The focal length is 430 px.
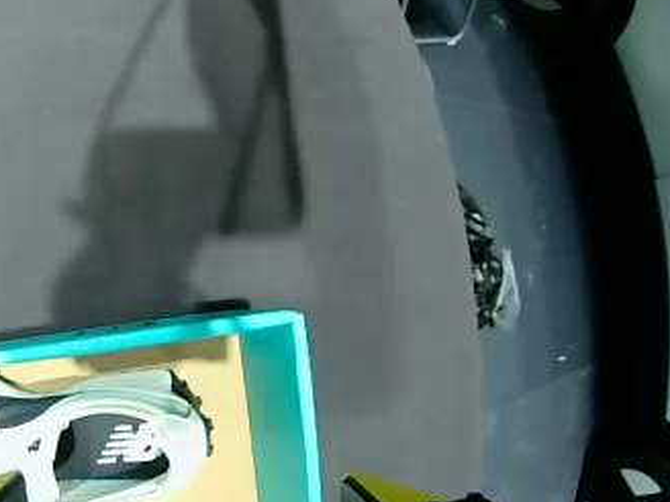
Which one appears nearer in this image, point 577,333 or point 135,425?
point 135,425

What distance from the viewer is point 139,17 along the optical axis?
369 mm

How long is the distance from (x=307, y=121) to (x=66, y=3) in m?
0.285

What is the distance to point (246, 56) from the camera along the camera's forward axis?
41.1cm

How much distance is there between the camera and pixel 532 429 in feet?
5.323

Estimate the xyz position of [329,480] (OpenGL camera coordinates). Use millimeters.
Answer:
(5, -225, -390)

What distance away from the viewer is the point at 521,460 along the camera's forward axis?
1587 mm

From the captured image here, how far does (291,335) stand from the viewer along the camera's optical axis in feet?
0.828

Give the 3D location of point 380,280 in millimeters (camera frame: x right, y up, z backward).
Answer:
(47, -29, -438)

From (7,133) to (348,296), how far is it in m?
0.358

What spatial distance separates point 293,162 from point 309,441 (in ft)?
0.865

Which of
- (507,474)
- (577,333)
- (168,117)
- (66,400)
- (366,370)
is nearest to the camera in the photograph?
(66,400)

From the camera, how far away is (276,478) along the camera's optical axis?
0.983ft

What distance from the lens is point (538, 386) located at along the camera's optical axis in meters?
1.647

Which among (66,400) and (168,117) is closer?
(66,400)

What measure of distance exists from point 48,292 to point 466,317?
0.437 meters

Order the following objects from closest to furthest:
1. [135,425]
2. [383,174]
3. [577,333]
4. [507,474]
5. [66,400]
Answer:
[66,400] → [135,425] → [383,174] → [507,474] → [577,333]

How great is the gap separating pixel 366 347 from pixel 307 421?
0.603 ft

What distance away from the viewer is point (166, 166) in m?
0.360

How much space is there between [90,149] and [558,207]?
194.8 cm

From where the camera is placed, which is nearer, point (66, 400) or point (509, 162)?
point (66, 400)

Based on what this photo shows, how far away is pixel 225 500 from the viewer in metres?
0.338

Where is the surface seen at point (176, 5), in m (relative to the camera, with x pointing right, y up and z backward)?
(-0.143, 0.270, -0.388)
